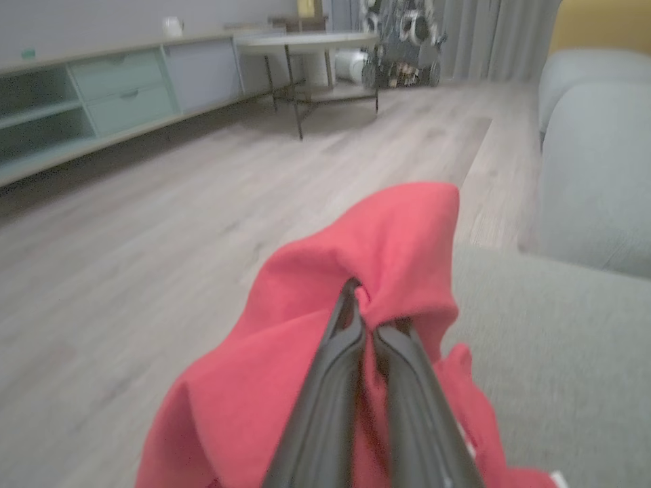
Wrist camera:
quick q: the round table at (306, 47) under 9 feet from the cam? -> Yes.
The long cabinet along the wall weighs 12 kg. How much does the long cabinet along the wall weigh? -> The long cabinet along the wall weighs 12 kg.
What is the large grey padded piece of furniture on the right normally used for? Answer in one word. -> Sitting
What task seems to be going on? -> The gripper seems to be picking up or moving a piece of cloth.
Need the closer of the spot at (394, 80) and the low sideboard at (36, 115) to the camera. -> The low sideboard at (36, 115).
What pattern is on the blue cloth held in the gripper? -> The cloth held in the gripper is red, not blue, and it has no obvious pattern.
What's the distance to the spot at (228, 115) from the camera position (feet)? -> 8.0 feet.
